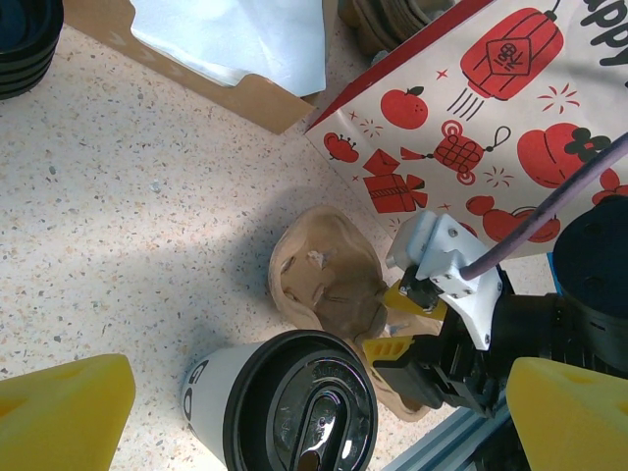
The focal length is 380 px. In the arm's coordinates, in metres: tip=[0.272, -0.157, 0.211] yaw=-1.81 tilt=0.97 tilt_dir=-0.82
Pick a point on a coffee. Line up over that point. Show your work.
Coffee: at (286, 413)
Spot straight below the gripper: (126, 357)
Error right in the image ≈ 0.044 m
Error up in the image ≈ -0.022 m
Image right, in the arm's axes = (cos(yaw), sin(yaw)) = (cos(-1.81), sin(-1.81)) = (-0.237, -0.972)
Image up, in the arm's axes = (-sin(yaw), cos(yaw)) = (0.972, -0.237)
Move = error right · image right + error up · image up = 0.044 · (-0.237, -0.972) + (-0.022) · (0.972, -0.237) = (-0.032, -0.038) m
New position = tip + move = (0.272, -0.157) + (-0.032, -0.038) = (0.240, -0.195) m
Length of the move = √((-0.032)² + (-0.038)²) = 0.050 m
Lined up before the move (within 0.02 m)? 0.050 ≥ 0.02, so no
